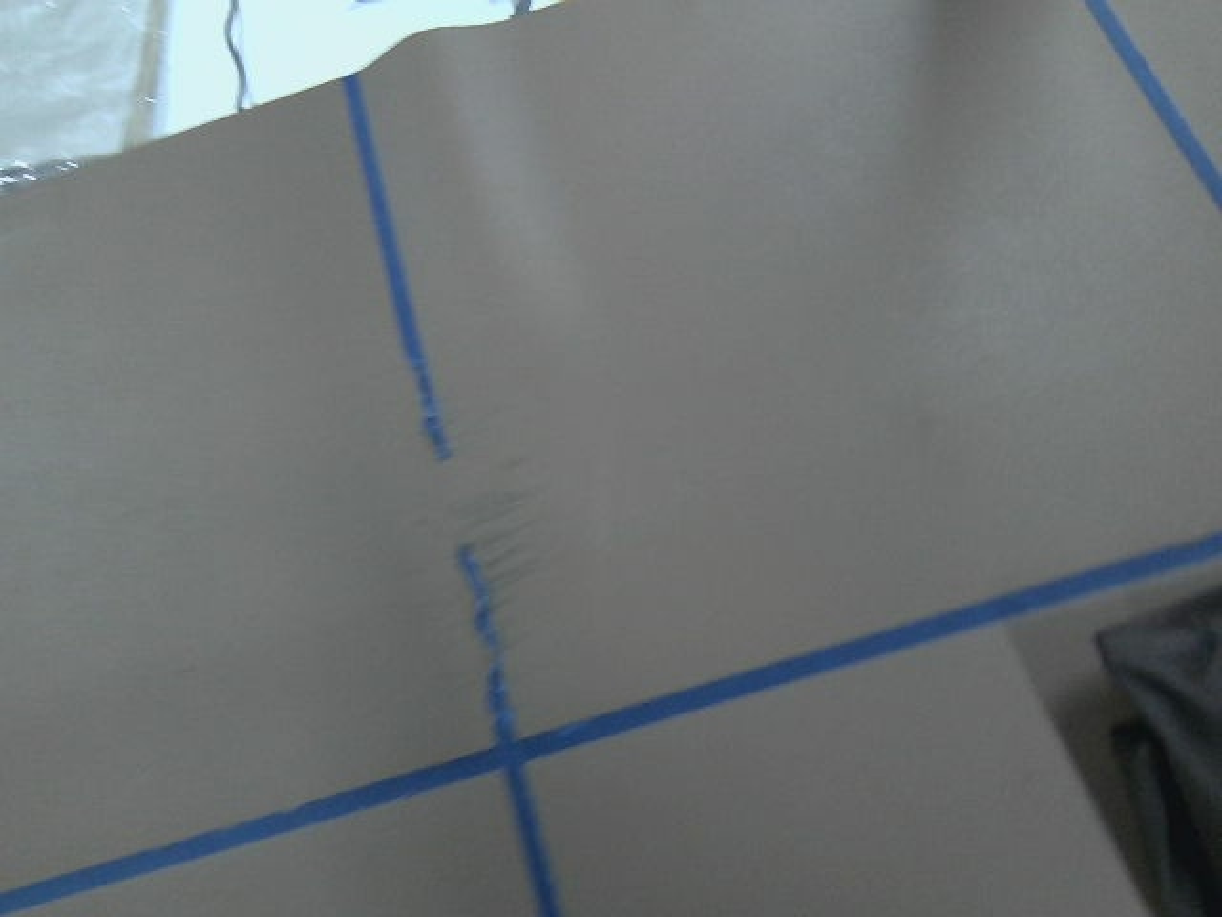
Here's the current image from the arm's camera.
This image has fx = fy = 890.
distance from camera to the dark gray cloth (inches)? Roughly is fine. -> Approximately 14 in
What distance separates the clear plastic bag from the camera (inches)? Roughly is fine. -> Approximately 27 in
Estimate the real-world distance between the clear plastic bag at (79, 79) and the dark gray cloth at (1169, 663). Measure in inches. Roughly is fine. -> Approximately 32 in
